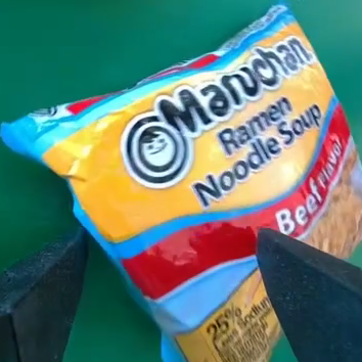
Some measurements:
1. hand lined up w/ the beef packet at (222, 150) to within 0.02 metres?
no
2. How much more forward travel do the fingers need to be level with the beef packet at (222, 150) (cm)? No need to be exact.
The beef packet at (222, 150): 1 centimetre.
